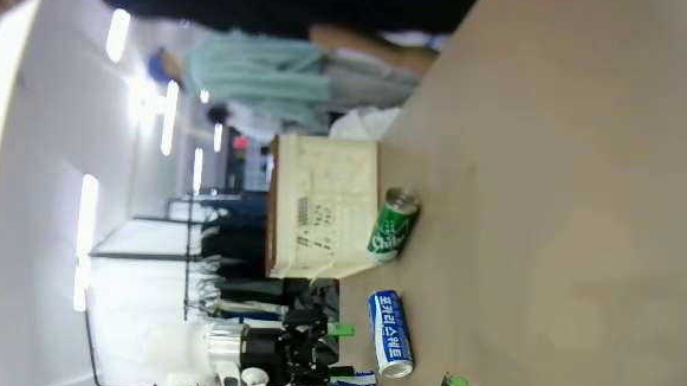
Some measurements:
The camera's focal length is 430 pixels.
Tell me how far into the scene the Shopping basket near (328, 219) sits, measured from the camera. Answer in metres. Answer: 0.813 m or so.
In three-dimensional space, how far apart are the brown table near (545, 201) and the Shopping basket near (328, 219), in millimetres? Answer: About 517 mm apart.
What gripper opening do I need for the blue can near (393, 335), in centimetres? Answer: I'd put it at 5.4 cm.
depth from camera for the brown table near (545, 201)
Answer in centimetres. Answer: Depth: 32.3 cm.
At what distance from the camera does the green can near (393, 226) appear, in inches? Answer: Around 25.0 in.
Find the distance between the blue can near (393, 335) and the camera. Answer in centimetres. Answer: The blue can near (393, 335) sits about 62.2 cm away.
